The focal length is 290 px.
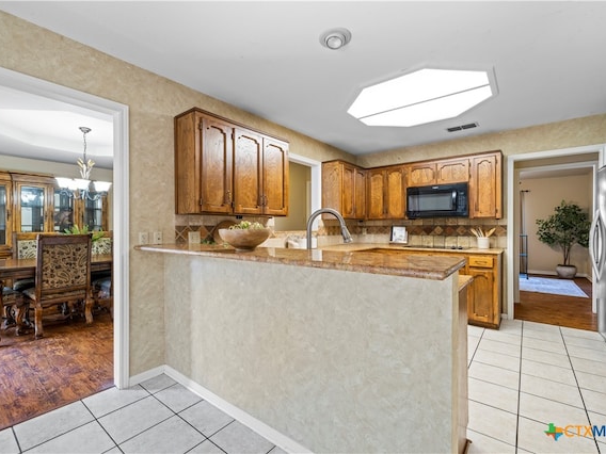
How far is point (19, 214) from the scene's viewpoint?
469cm

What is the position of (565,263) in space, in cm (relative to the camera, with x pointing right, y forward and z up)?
(601, 687, -85)

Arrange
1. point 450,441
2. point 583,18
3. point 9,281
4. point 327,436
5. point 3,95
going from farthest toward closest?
point 9,281 > point 3,95 > point 583,18 > point 327,436 > point 450,441

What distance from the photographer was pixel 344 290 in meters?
1.39

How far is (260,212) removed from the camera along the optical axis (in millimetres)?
2937

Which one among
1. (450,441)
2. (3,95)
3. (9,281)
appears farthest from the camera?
(9,281)

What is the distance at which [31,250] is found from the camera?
4256 mm

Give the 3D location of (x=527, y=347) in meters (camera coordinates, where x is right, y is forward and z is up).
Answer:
(2.25, 3.00, -1.22)

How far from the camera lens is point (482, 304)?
11.8 feet

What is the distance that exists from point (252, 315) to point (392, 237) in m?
3.59

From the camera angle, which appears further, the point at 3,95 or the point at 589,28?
the point at 3,95

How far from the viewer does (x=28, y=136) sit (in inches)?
162

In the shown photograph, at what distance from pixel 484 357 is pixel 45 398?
3619mm

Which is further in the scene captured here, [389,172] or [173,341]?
[389,172]

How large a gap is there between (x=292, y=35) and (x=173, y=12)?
73 cm

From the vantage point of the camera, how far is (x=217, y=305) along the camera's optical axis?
1.96 metres

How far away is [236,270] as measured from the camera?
1.84m

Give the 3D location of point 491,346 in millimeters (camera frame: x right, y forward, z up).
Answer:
(1914, 3035, -1226)

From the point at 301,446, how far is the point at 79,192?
235 inches

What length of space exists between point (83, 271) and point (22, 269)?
1.78ft

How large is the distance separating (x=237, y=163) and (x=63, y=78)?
1324mm

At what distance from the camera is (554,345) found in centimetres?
306

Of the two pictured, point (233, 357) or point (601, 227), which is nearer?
point (233, 357)
